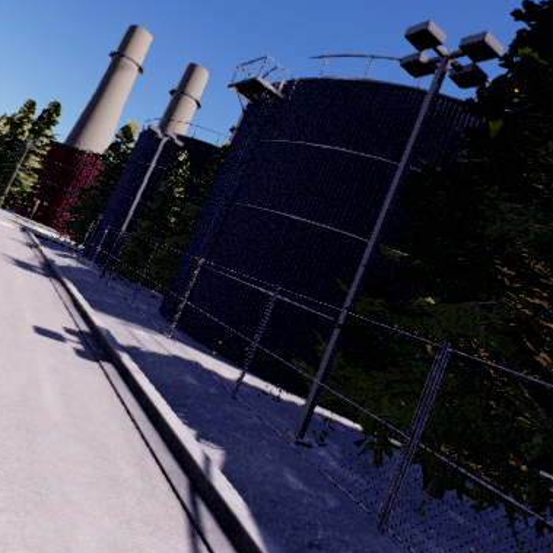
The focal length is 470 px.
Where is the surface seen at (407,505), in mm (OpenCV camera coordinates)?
(2532, 4490, 10173)

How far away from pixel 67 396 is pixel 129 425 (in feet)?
3.74

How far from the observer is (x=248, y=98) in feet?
69.9

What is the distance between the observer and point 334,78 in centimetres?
1901

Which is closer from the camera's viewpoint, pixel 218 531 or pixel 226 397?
pixel 218 531

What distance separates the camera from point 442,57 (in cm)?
1164

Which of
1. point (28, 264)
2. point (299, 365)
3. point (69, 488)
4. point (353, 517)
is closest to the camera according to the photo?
point (69, 488)

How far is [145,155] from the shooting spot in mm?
37512

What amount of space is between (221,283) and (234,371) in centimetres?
432

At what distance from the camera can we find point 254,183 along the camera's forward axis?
20.0 m

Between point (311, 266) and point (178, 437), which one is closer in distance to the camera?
point (178, 437)

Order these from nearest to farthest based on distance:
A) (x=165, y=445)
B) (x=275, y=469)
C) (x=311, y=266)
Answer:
(x=165, y=445) → (x=275, y=469) → (x=311, y=266)

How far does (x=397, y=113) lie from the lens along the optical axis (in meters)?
17.8

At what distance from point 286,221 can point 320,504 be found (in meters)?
12.1

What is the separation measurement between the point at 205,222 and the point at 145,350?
9753 mm

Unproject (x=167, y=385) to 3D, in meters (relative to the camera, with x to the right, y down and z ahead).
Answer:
(-2.70, 2.59, 11.35)

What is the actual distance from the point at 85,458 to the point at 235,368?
11.1 meters

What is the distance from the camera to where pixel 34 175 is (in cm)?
6073

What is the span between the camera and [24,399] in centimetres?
675

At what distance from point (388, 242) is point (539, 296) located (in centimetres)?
761

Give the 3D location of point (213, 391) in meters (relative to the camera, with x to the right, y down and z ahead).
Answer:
(-1.66, 2.87, 12.11)

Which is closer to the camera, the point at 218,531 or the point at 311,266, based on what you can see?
the point at 218,531

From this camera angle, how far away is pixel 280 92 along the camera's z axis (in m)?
20.9
